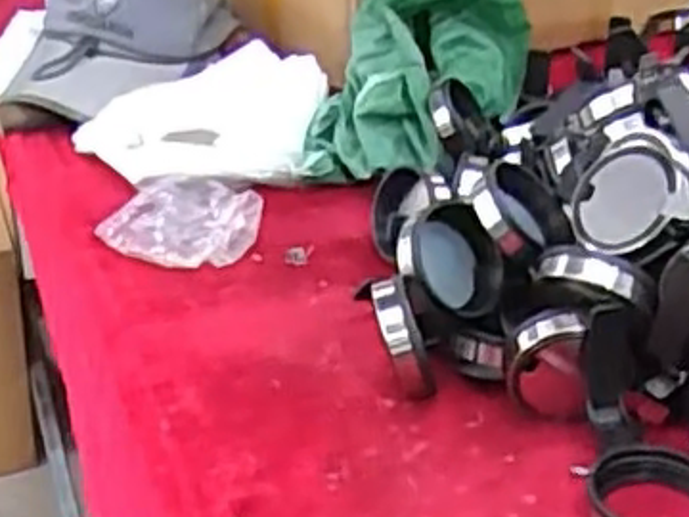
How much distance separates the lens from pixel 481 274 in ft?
2.179

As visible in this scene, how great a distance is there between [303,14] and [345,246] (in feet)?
1.239

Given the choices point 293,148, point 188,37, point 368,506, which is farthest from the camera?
point 188,37

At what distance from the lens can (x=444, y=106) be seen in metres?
0.871

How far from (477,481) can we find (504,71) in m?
0.462

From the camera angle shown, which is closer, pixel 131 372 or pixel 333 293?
pixel 131 372

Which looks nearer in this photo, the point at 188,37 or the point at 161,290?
the point at 161,290

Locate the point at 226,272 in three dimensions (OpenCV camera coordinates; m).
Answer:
(-0.078, 0.009, 0.771)

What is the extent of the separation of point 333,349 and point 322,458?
0.105m

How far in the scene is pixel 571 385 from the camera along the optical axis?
2.062ft

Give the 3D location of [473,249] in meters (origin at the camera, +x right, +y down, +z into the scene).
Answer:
(0.076, -0.005, 0.664)

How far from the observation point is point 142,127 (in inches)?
36.84

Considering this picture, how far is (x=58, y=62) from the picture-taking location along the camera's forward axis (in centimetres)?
100.6

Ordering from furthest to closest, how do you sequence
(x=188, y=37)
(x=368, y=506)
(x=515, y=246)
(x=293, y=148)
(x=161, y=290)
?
(x=188, y=37), (x=293, y=148), (x=161, y=290), (x=515, y=246), (x=368, y=506)

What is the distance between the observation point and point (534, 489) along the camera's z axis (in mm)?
574

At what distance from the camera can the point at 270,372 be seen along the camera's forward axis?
66.0cm

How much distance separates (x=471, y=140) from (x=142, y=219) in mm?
251

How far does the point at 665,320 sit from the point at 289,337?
228 mm

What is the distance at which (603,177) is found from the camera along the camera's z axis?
0.643 m

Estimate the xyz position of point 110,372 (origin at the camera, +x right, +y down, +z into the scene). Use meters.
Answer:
(-0.136, 0.066, 0.676)

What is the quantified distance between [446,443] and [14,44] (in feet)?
2.234

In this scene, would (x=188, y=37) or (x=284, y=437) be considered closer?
(x=284, y=437)

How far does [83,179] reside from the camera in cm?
88.3
